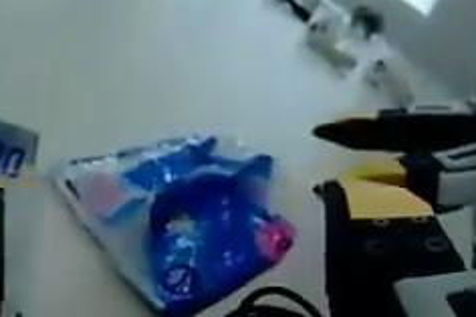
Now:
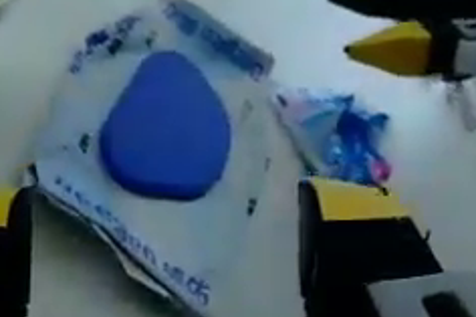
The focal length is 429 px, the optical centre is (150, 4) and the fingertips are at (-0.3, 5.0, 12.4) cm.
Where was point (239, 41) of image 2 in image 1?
out of view
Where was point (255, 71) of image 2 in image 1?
[11, 160]
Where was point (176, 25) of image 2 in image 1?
out of view
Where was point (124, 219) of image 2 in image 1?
out of view
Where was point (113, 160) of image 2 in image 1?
out of view
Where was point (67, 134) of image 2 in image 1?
out of view
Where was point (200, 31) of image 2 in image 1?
out of view
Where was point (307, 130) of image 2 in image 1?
[117, 227]
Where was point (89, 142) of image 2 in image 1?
out of view
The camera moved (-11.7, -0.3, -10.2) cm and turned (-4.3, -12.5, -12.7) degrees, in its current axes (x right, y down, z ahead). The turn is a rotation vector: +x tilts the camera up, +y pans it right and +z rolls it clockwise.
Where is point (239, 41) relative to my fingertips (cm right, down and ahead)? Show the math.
In image 1: out of view, so can't triangulate
Depth ~ 31.1 cm
Right of the camera = (x - centre x) * depth / focal length = (239 - 150) * 31.1 / 429 = 6.5 cm
Down from the camera = (y - centre y) * depth / focal length = (41 - 4) * 31.1 / 429 = 2.7 cm
From the fingertips = (right, down, depth) - fingertips = (6.5, 2.7, 31.1) - (-0.3, 5.0, 12.4) = (6.8, -2.3, 18.7) cm
Would closing now pinch that exact spot? no
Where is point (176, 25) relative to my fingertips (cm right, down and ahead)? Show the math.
In image 1: out of view, so can't triangulate
Depth ~ 30.6 cm
Right of the camera = (x - centre x) * depth / focal length = (176 - 150) * 30.6 / 429 = 1.9 cm
Down from the camera = (y - centre y) * depth / focal length = (25 - 4) * 30.6 / 429 = 1.5 cm
From the fingertips = (right, down, depth) - fingertips = (1.9, 1.5, 30.6) - (-0.3, 5.0, 12.4) = (2.2, -3.5, 18.2) cm
Would closing now pinch that exact spot? no
